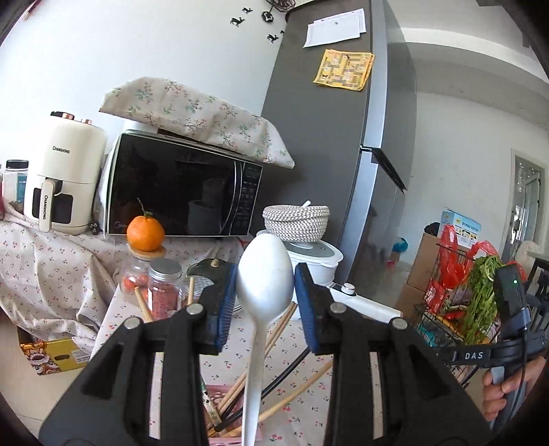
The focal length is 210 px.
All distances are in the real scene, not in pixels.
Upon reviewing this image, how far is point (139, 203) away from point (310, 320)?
0.495m

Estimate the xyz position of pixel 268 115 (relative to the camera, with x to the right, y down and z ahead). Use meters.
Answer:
(0.014, -0.483, 0.932)

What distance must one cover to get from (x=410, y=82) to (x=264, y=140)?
3.435ft

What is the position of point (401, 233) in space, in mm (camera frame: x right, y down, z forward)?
(1782, 227, 2333)

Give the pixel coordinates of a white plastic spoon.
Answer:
[265,274]

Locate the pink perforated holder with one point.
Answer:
(220,441)

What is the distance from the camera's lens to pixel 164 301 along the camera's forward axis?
306 mm

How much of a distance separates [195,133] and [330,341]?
0.520 meters

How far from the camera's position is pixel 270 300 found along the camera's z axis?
0.097 m

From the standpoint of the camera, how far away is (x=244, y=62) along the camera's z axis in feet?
2.749

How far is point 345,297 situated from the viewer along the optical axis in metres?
0.457

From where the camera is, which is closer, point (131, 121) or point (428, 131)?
point (131, 121)

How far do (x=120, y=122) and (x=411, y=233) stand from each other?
2981mm

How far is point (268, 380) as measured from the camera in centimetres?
28.4

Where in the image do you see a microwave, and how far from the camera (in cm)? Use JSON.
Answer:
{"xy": [181, 191], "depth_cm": 51.7}

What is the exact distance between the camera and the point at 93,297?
36.8 centimetres

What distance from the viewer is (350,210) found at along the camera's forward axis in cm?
64.6

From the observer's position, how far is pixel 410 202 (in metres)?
2.283

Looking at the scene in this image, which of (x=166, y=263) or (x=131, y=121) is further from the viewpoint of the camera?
(x=131, y=121)

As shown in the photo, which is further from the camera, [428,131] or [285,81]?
[428,131]
